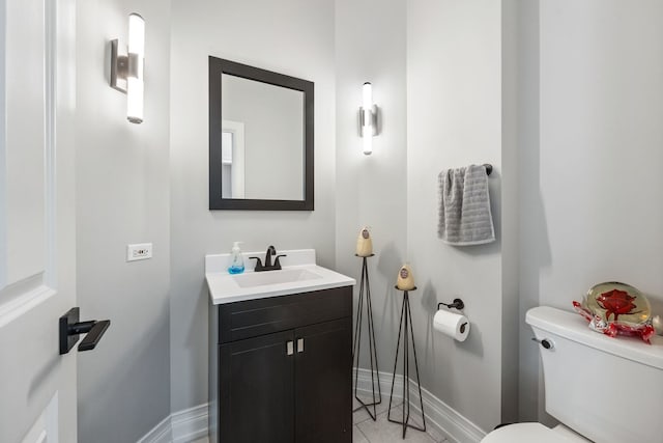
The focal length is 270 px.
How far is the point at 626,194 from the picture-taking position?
1.01 metres

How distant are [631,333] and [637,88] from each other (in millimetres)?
855

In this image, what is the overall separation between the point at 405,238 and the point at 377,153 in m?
0.62

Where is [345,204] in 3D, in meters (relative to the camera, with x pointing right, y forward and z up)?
(0.10, 2.00, 0.12)

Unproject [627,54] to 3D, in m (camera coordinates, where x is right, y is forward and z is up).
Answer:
(1.08, 1.00, 0.61)

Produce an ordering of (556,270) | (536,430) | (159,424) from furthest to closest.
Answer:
(159,424), (556,270), (536,430)

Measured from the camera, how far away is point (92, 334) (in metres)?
0.52

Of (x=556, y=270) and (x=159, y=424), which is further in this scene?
(x=159, y=424)

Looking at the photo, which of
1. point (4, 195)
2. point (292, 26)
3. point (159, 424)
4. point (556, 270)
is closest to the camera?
point (4, 195)

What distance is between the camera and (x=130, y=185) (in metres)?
1.29

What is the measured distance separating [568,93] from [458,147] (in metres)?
0.46

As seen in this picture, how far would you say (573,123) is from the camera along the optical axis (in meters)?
1.15

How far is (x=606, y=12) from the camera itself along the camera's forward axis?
3.42 feet

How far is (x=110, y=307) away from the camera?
3.89 feet

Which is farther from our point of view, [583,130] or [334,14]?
[334,14]

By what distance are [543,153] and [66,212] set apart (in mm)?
1680

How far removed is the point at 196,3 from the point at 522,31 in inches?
68.4

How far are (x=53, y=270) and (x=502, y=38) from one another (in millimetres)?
1770

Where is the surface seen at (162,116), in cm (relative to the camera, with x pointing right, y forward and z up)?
(-90, 147, 56)

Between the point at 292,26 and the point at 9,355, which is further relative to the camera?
the point at 292,26

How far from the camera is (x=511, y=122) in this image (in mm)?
1297

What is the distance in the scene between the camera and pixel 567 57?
3.80ft

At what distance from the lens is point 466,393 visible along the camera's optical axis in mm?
1432
